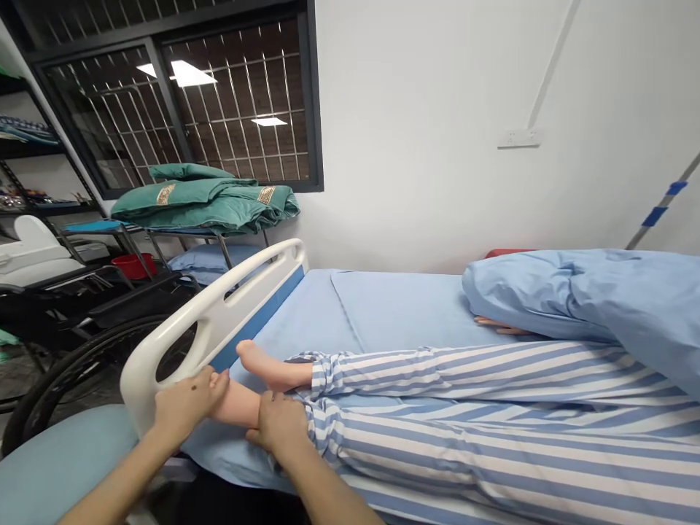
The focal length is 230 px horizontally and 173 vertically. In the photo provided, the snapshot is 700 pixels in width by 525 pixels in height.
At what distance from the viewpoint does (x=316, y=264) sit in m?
1.497

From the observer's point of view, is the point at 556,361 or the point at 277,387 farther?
the point at 556,361

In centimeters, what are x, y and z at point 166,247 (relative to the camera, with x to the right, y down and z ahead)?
(-191.4, -20.3, 214.1)

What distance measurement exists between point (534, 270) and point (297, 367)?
0.683 metres

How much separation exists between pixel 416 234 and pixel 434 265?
9.90 inches

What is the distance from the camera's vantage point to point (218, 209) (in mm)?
936

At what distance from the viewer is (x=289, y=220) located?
1.428m

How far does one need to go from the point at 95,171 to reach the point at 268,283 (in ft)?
6.921

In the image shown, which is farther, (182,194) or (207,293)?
(182,194)

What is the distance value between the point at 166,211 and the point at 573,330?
168.2cm

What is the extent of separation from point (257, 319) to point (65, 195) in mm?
2388

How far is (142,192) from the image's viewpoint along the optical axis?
3.658 ft

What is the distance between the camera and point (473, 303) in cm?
78.8

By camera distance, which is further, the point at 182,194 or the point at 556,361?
the point at 182,194

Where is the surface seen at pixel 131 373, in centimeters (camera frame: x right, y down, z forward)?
(-35.1, 23.6, 32.3)

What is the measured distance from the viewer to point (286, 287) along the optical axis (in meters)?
0.873

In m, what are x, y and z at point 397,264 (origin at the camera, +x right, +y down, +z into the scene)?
(0.264, 0.013, 1.349)

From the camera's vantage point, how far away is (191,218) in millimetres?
1025

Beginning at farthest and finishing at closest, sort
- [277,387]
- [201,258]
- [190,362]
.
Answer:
[201,258]
[277,387]
[190,362]

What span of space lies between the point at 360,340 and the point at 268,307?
1.065 feet

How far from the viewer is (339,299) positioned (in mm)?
868

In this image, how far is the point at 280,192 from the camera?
1.205 meters

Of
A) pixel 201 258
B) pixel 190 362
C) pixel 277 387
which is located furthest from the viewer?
pixel 201 258
